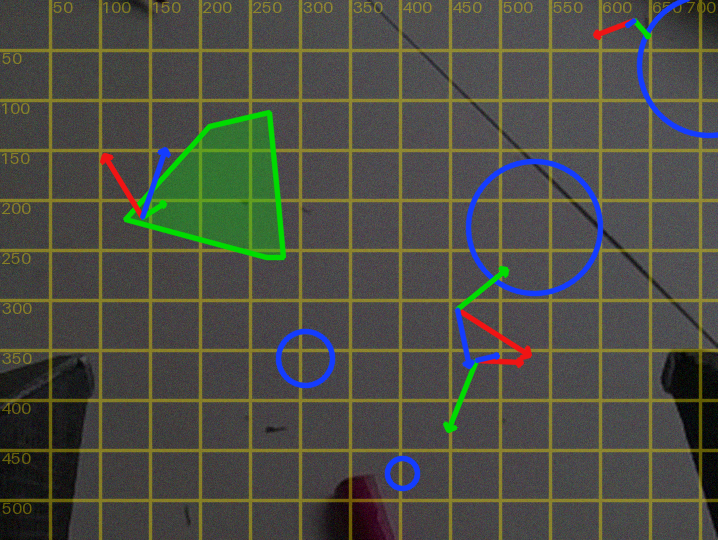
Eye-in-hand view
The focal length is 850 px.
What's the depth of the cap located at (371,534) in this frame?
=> approximately 20.8 cm
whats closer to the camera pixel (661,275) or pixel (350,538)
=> pixel (350,538)
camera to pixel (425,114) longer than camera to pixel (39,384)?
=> yes
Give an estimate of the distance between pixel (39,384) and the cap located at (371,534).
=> approximately 14.6 cm
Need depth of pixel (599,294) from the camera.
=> approximately 31.8 cm
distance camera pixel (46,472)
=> approximately 8.2 cm
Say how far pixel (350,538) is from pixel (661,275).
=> approximately 18.3 cm
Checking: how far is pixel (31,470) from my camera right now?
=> approximately 7.7 cm
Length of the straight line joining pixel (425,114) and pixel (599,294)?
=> approximately 10.1 cm
